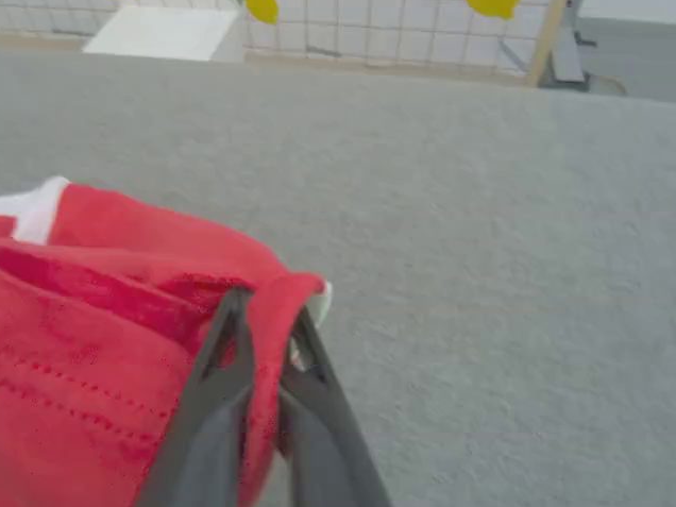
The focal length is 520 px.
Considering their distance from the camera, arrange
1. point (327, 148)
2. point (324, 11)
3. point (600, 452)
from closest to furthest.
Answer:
point (600, 452)
point (327, 148)
point (324, 11)

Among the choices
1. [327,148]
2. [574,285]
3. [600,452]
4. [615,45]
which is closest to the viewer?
[600,452]

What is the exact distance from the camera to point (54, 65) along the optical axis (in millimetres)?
359

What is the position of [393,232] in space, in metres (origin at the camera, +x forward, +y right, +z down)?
(0.256, 0.026, -0.010)

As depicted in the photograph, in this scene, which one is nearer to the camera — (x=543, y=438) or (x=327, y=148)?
(x=543, y=438)

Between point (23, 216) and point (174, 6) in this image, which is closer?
point (23, 216)

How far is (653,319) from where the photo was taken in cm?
23.2

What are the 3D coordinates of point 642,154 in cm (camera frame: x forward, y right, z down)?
(30.1, 15.6, -5.1)

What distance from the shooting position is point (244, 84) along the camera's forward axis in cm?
33.9

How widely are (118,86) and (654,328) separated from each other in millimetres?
325

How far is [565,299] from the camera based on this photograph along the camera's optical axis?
23.6 centimetres

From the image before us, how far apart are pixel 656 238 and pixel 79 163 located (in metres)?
0.292

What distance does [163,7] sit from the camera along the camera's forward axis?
33.38 inches

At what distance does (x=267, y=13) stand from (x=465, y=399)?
77.5 centimetres

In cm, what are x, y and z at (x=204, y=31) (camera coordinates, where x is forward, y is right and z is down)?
(79.4, -20.4, -34.6)

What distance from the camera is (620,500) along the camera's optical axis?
0.618 feet

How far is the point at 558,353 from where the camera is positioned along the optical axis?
0.220 metres

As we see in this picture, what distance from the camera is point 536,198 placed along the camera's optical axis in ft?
0.903

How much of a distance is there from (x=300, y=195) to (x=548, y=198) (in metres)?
0.120

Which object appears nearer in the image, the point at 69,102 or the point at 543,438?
the point at 543,438

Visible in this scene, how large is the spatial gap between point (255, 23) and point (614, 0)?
56.9 cm

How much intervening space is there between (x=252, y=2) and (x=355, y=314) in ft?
2.435

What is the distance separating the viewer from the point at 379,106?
0.323m
